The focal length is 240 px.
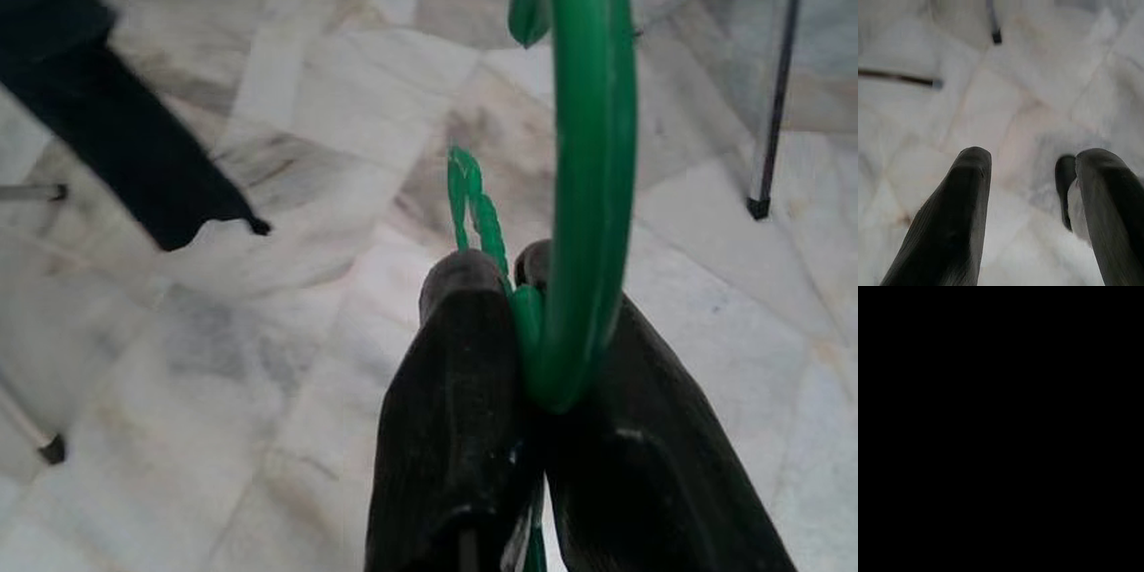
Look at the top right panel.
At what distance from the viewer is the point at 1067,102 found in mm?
615

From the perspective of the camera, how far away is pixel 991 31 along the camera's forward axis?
627 millimetres

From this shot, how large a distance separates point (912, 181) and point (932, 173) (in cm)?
6.3

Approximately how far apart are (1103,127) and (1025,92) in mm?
222

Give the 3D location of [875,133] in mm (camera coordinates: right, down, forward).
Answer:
(-360, -26, 718)

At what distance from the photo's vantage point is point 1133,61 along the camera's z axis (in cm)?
59.0

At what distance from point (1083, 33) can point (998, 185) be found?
45.6 cm

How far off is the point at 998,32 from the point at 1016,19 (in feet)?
0.198

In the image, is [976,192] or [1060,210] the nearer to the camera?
[976,192]

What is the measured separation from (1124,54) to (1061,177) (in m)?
0.353

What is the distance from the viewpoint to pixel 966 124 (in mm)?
661

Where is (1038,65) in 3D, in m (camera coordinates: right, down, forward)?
(0.100, -0.204, 0.625)

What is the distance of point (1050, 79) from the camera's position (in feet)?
2.036

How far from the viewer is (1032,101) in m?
0.629

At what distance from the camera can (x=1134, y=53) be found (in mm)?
589

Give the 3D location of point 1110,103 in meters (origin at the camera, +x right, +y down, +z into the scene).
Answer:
(0.284, -0.101, 0.600)

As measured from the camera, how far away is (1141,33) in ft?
1.921

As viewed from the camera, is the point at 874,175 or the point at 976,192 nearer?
the point at 976,192

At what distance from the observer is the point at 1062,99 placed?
0.617 metres

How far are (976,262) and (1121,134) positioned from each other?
61.6 cm
